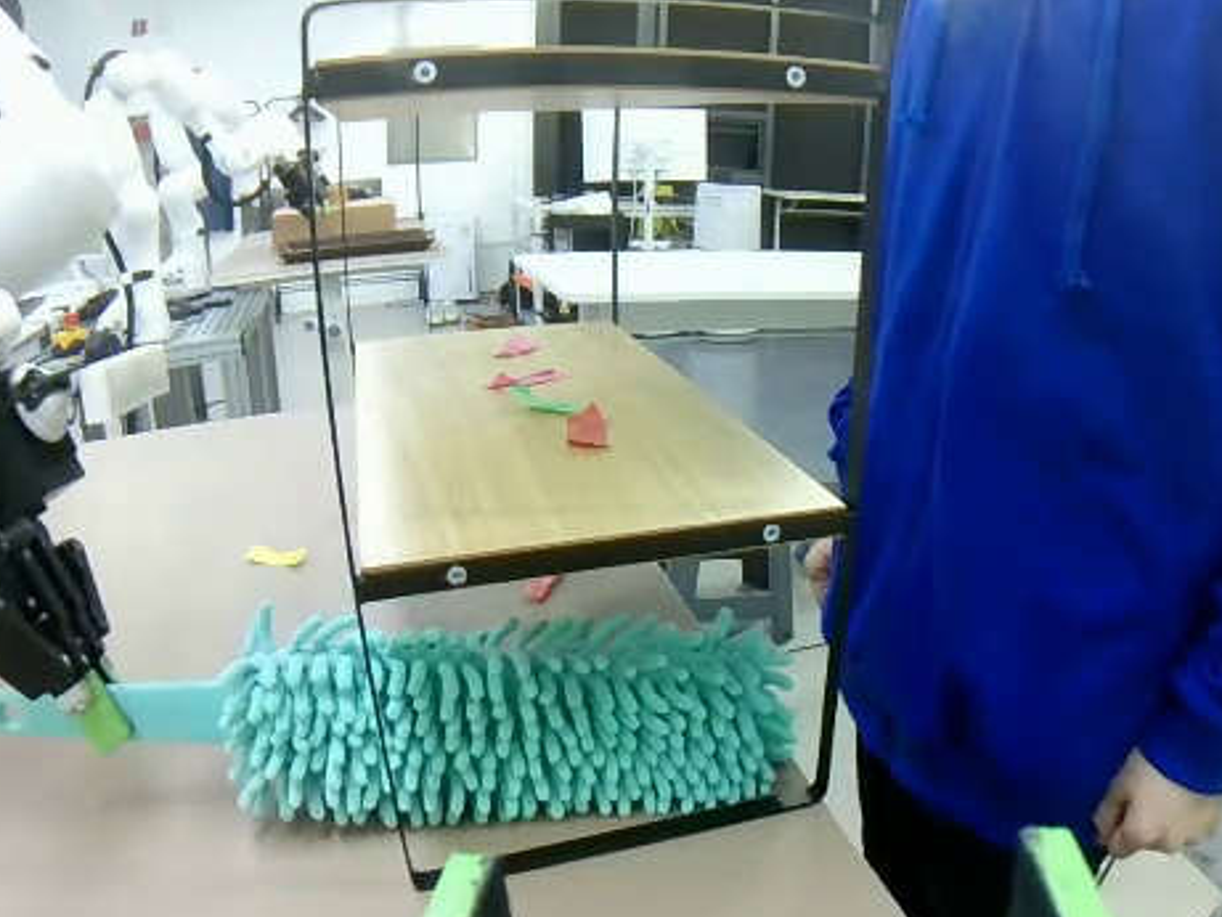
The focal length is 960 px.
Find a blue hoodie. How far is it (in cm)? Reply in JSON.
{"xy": [1146, 327], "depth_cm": 37.8}
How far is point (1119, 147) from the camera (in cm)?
35.1
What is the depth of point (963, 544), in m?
0.490
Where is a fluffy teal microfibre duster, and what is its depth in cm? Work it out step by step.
Position in the image: (510, 719)
Edges: (507, 823), (508, 622)
Size in pixels = sqrt((508 - 507)**2 + (823 - 622)**2) = 201 px
Physical size ~ 10.0 cm
Depth = focal length * physical size / size in pixels = 960 * 10.0 / 201 = 47.8 cm
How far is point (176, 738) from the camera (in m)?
0.419
